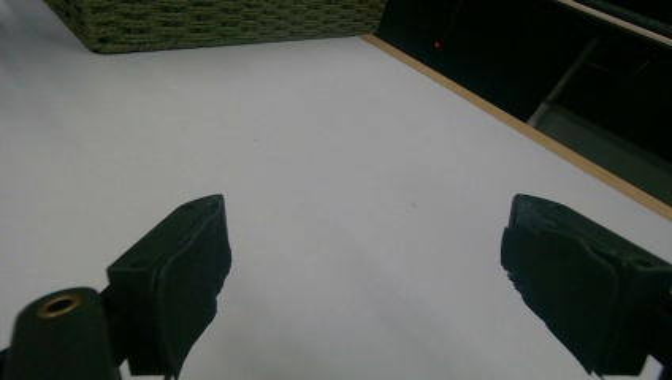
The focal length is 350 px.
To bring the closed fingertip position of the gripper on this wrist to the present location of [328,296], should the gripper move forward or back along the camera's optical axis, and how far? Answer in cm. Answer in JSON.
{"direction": "forward", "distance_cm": 6.0}

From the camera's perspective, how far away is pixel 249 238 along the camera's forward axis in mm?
185

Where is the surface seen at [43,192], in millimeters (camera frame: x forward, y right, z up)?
(171, -146, -1)

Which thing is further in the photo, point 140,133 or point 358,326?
point 140,133

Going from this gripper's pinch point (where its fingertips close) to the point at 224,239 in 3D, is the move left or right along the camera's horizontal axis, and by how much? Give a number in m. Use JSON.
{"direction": "left", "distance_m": 0.037}

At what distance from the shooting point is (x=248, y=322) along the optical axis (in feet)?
0.50

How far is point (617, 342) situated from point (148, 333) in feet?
0.28

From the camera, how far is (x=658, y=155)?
4.462ft

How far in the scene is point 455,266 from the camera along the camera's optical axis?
211 millimetres

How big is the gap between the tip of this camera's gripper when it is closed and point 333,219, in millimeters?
102

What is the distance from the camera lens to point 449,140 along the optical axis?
333mm

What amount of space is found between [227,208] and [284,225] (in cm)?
3.4

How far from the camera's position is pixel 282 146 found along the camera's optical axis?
9.95 inches

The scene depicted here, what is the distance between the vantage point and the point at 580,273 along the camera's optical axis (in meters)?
0.07

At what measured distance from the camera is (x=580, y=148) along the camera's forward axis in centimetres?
147.8

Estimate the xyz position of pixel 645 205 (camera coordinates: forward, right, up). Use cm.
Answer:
(37.6, 34.1, -1.7)

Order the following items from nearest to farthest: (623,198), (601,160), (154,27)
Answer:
(154,27), (623,198), (601,160)

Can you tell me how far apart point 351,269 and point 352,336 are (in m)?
0.04

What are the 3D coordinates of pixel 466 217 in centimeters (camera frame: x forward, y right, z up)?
(25.0, 9.5, -2.0)

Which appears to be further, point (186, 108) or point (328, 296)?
point (186, 108)

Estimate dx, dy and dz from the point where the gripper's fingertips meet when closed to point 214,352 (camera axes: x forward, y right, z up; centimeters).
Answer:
(2.7, -5.8, -6.0)

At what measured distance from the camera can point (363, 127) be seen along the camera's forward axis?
306 millimetres

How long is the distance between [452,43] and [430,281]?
1836 millimetres

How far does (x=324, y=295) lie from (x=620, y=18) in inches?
47.40

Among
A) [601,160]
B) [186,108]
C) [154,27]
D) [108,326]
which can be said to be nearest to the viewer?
[108,326]

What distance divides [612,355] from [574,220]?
2.7cm

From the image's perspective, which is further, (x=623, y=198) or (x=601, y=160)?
(x=601, y=160)
